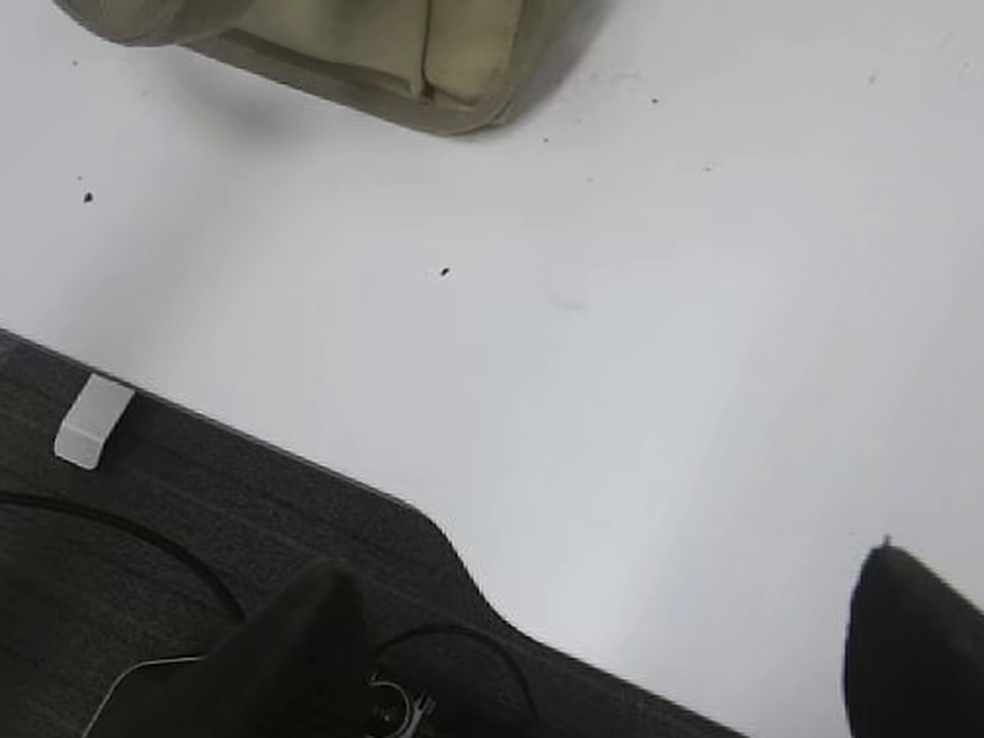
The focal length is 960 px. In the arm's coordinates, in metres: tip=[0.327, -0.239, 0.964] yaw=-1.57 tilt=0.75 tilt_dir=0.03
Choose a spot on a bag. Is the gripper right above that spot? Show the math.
Bag: pixel (441, 67)
Where the gripper would land: (619, 736)
Offset right in the picture ≈ -0.059 m
Offset up in the picture ≈ 0.221 m
Picture right, in the arm's axes = (cos(yaw), sin(yaw)) = (cos(-1.57), sin(-1.57)) = (0.001, -1.000)
Picture up, in the arm's axes = (-sin(yaw), cos(yaw)) = (1.000, 0.001)
Move = offset right × picture right + offset up × picture up = -0.059 × (0.001, -1.000) + 0.221 × (1.000, 0.001) = (0.221, 0.059) m
Goal = tip + move = (0.327, -0.239) + (0.221, 0.059) = (0.548, -0.180) m
Length of the move = √(0.221² + 0.059²) = 0.229 m
Lined up (within 0.02 m)? 0.229 ≥ 0.02, so no
